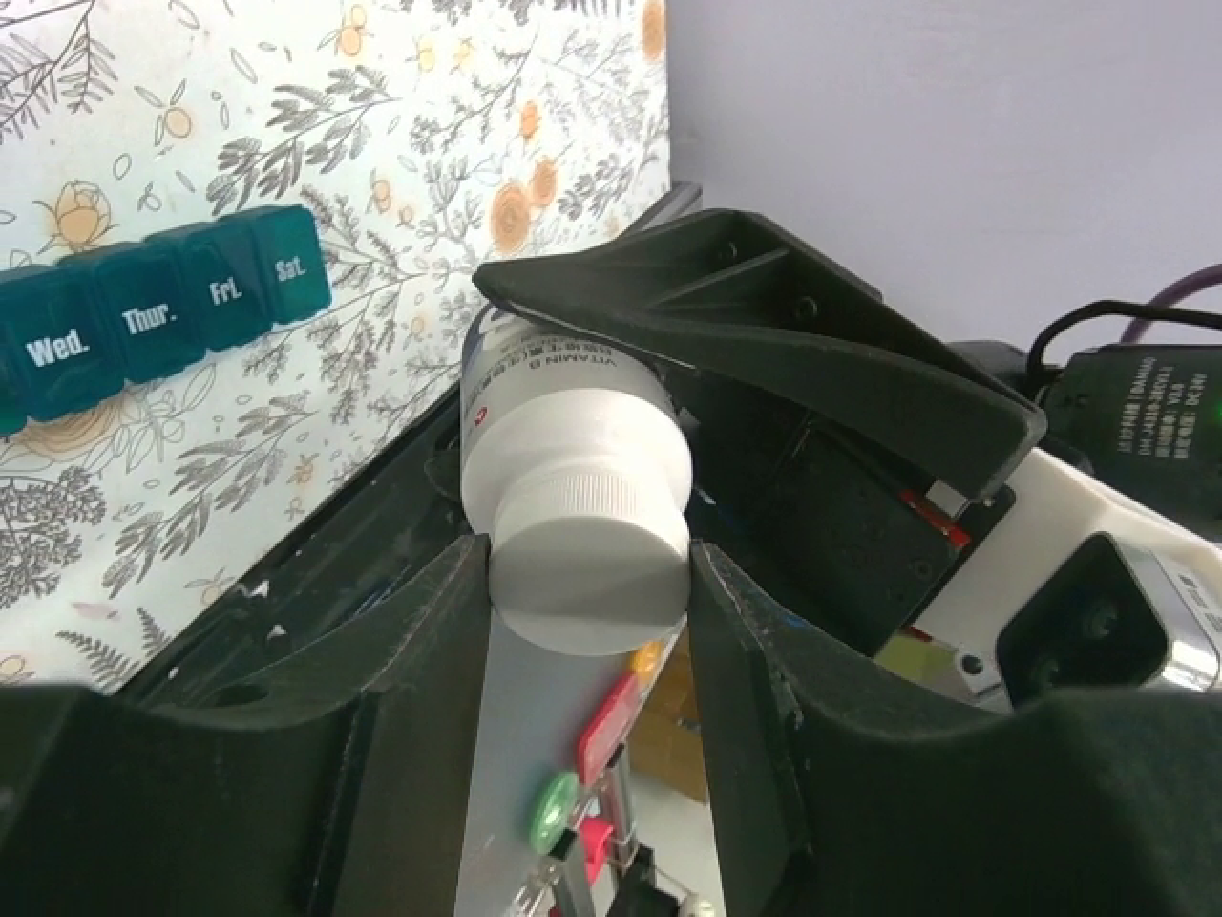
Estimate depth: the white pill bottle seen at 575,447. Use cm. 14.5 centimeters
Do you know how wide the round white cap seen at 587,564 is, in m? 0.036 meters
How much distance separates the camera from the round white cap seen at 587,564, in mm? 136 millimeters
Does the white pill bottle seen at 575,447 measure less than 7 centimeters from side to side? Yes
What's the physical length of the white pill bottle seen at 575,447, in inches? 2.7 inches
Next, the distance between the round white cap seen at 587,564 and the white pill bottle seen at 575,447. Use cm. 2.3 centimeters
